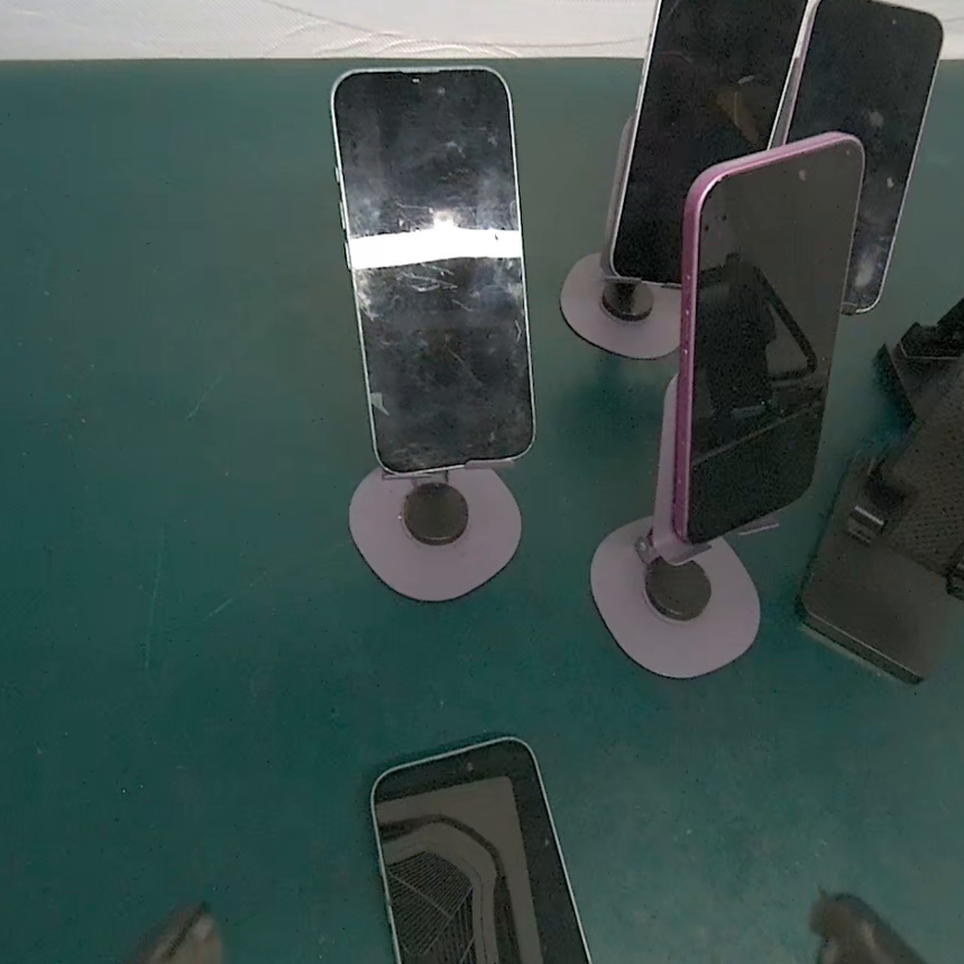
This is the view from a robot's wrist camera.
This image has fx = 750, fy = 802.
longest dimension the purple-edged phone at (770, 210)
Use a full sentence.
Answer:
Based on the photo, the length of the purple-edged phone at (770, 210) is estimated at 14.5 cm.
At what distance from the camera does the lilac phone stand at (433, 528) appear? Use a full sentence.
Answer:
The camera sees the lilac phone stand at (433, 528) at a depth of 37.9 cm.
